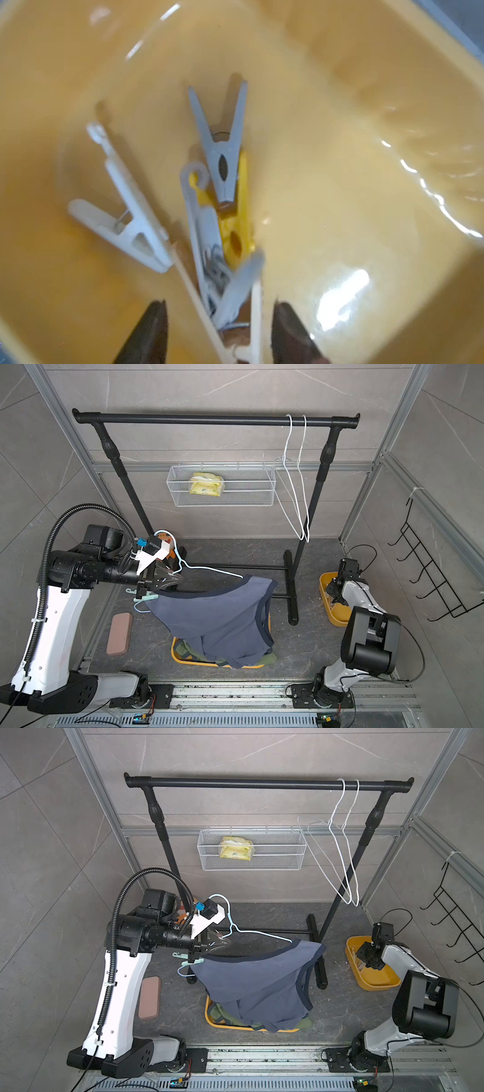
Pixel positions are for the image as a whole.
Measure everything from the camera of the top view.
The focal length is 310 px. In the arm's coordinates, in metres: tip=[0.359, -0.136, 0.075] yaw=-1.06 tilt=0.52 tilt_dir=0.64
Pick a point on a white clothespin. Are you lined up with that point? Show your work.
White clothespin: pixel (257, 341)
Going straight down, the gripper lands at: (233, 262)
Error right in the picture: about 0.012 m
Error up in the picture: about -0.036 m
Picture right, in the arm's axes = (cos(yaw), sin(yaw)) = (cos(-1.06), sin(-1.06)) = (0.489, -0.872)
Picture up, in the arm's axes = (-sin(yaw), cos(yaw)) = (0.872, 0.489)
Move = error right * picture right + error up * picture up = 0.012 * (0.489, -0.872) + (-0.036) * (0.872, 0.489) = (-0.026, -0.028) m
Target = tip + move = (0.359, -0.136) + (-0.026, -0.028) = (0.333, -0.164) m
Distance to move = sqrt((-0.026)^2 + (-0.028)^2) = 0.038 m
Lined up (within 0.02 m)? 0.038 >= 0.02, so no
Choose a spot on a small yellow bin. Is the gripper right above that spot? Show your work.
Small yellow bin: pixel (323, 56)
Going straight down, the gripper lands at: (233, 262)
Error right in the picture: about 0.043 m
Error up in the picture: about 0.092 m
Picture right, in the arm's axes = (cos(yaw), sin(yaw)) = (cos(-1.06), sin(-1.06)) = (0.489, -0.872)
Picture up, in the arm's axes = (-sin(yaw), cos(yaw)) = (0.872, 0.489)
Move = error right * picture right + error up * picture up = 0.043 * (0.489, -0.872) + 0.092 * (0.872, 0.489) = (0.101, 0.007) m
Target = tip + move = (0.359, -0.136) + (0.101, 0.007) = (0.460, -0.129) m
Distance to move = sqrt(0.101^2 + 0.007^2) = 0.101 m
Lined up (within 0.02 m)? 0.101 >= 0.02, so no
